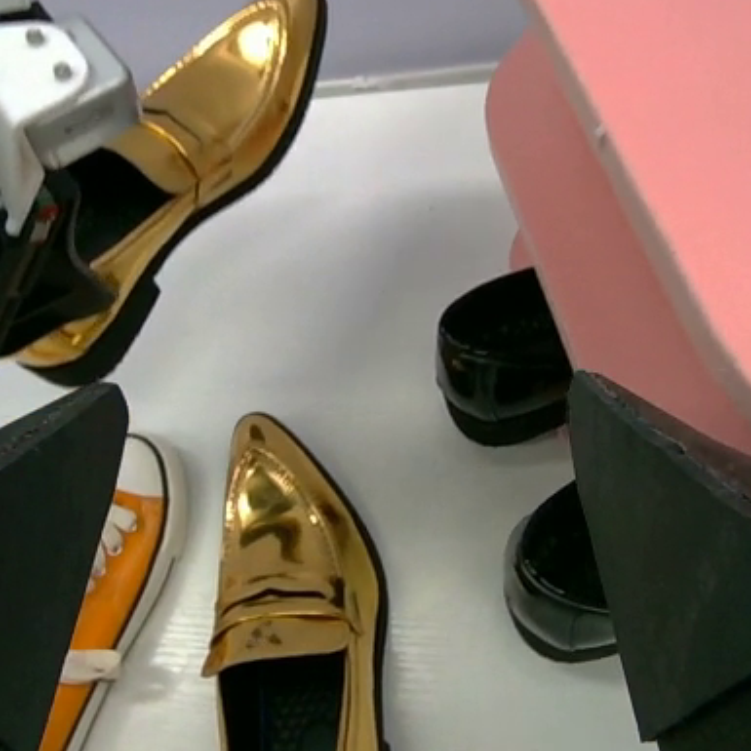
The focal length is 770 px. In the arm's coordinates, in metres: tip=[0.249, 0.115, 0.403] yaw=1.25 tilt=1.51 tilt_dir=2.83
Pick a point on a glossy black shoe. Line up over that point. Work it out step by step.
Glossy black shoe: pixel (504, 367)
Spot straight below the gripper: (513, 702)
Error right in the image ≈ 0.023 m
Error up in the image ≈ 0.156 m
Image right, in the arm's axes = (cos(yaw), sin(yaw)) = (cos(1.25), sin(1.25)) = (0.315, 0.949)
Image up, in the arm's axes = (-sin(yaw), cos(yaw)) = (-0.949, 0.315)
Move = error right · image right + error up · image up = 0.023 · (0.315, 0.949) + 0.156 · (-0.949, 0.315) = (-0.141, 0.071) m
New position = tip + move = (0.249, 0.115) + (-0.141, 0.071) = (0.108, 0.186) m
Length of the move = √((-0.141)² + 0.071²) = 0.158 m
Lined up before the move (within 0.02 m)? 0.158 ≥ 0.02, so no
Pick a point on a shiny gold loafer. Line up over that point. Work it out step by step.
Shiny gold loafer: pixel (285, 709)
Spot straight below the gripper: (513, 702)
Error right in the image ≈ -0.130 m
Error up in the image ≈ -0.002 m
Image right, in the arm's axes = (cos(yaw), sin(yaw)) = (cos(1.25), sin(1.25)) = (0.315, 0.949)
Image up, in the arm's axes = (-sin(yaw), cos(yaw)) = (-0.949, 0.315)
Move = error right · image right + error up · image up = -0.130 · (0.315, 0.949) + (-0.002) · (-0.949, 0.315) = (-0.039, -0.124) m
New position = tip + move = (0.249, 0.115) + (-0.039, -0.124) = (0.210, -0.009) m
Length of the move = √((-0.039)² + (-0.124)²) = 0.130 m
Lined up before the move (within 0.02 m)? 0.130 ≥ 0.02, so no
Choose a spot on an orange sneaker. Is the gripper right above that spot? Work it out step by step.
Orange sneaker: pixel (143, 529)
Spot straight below the gripper: (513, 702)
Error right in the image ≈ -0.230 m
Error up in the image ≈ 0.108 m
Image right, in the arm's axes = (cos(yaw), sin(yaw)) = (cos(1.25), sin(1.25)) = (0.315, 0.949)
Image up, in the arm's axes = (-sin(yaw), cos(yaw)) = (-0.949, 0.315)
Move = error right · image right + error up · image up = -0.230 · (0.315, 0.949) + 0.108 · (-0.949, 0.315) = (-0.175, -0.184) m
New position = tip + move = (0.249, 0.115) + (-0.175, -0.184) = (0.074, -0.069) m
Length of the move = √((-0.175)² + (-0.184)²) = 0.254 m
Lined up (within 0.02 m)? 0.254 ≥ 0.02, so no
